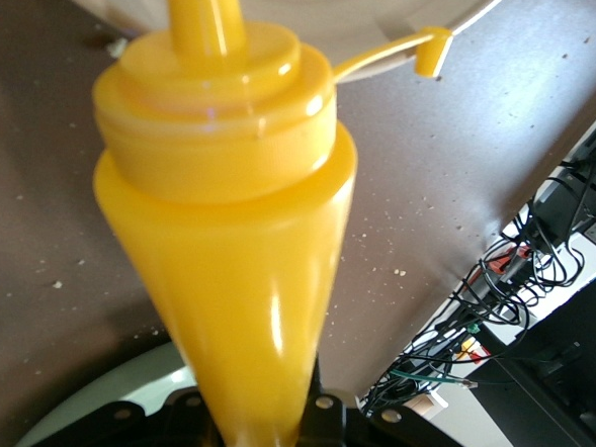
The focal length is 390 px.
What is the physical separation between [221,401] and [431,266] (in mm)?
383

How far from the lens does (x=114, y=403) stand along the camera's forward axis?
0.113 metres

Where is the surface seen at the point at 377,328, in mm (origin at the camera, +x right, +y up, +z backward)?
(102, -134, -498)

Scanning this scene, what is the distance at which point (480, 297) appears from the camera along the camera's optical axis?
0.699 m

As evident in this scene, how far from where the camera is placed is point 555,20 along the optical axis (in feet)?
0.711

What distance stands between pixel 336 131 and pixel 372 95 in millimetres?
115

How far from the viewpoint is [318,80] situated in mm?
59

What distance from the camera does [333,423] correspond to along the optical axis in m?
0.106

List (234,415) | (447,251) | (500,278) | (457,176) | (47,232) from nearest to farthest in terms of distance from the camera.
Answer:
(234,415)
(47,232)
(457,176)
(447,251)
(500,278)

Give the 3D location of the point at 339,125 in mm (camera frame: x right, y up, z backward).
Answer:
(7, 17, -69)

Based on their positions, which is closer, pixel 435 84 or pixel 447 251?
pixel 435 84

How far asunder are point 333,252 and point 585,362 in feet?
2.936

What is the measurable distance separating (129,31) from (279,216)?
5.8 cm

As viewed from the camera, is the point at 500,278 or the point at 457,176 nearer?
the point at 457,176

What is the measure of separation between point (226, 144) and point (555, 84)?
0.312 metres

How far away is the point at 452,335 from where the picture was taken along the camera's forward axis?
83.8 centimetres

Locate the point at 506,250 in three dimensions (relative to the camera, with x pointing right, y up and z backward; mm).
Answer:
(345, -44, -644)

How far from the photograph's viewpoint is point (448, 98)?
0.210 metres

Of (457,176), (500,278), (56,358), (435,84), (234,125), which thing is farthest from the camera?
(500,278)

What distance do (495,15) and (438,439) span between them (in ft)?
0.599

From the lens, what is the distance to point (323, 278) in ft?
0.231

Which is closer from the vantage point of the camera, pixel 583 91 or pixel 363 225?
pixel 363 225

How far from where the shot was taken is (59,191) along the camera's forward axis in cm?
11.8
